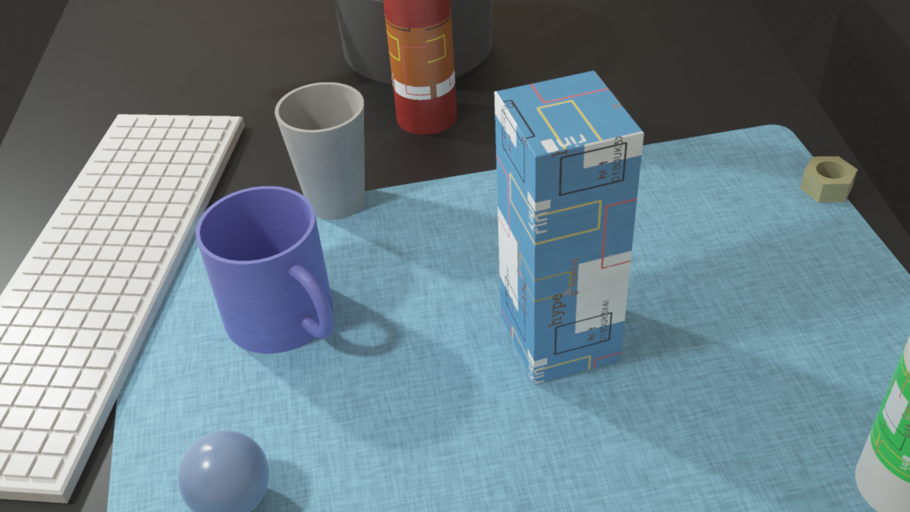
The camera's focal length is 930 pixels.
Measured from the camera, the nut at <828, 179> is 79 cm away.
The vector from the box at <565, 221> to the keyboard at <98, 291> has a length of 40 cm.
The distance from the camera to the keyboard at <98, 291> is 75 cm.
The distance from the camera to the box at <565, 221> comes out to 57 cm.
